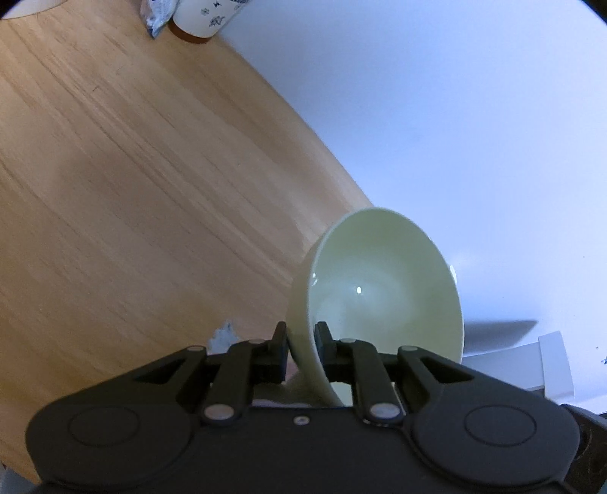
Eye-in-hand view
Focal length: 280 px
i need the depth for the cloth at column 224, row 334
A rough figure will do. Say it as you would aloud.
Twenty-four centimetres
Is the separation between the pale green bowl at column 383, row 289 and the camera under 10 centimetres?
No
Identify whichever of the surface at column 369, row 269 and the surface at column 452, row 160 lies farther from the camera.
The surface at column 452, row 160
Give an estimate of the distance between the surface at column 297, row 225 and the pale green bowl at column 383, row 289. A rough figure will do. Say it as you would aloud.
Eighteen centimetres
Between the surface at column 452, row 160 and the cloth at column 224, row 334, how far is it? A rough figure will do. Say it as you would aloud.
Forty centimetres
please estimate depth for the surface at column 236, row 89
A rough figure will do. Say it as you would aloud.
Thirty-two centimetres
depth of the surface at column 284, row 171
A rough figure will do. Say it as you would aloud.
Thirty-five centimetres
